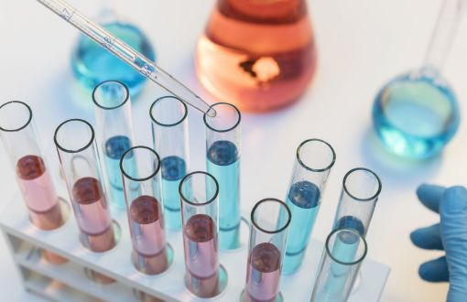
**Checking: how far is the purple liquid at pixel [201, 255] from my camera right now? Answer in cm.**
The purple liquid at pixel [201, 255] lies at roughly 43.7 centimeters from the camera.

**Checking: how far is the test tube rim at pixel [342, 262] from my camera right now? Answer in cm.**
The test tube rim at pixel [342, 262] lies at roughly 40.5 centimeters from the camera.

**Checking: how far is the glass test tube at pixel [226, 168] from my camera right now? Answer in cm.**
The glass test tube at pixel [226, 168] lies at roughly 44.7 centimeters from the camera.

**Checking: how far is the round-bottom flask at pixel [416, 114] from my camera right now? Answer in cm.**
The round-bottom flask at pixel [416, 114] lies at roughly 53.7 centimeters from the camera.

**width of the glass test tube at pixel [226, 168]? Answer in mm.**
Edge to edge, the glass test tube at pixel [226, 168] spans 14 millimeters.

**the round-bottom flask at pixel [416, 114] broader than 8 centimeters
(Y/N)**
N.

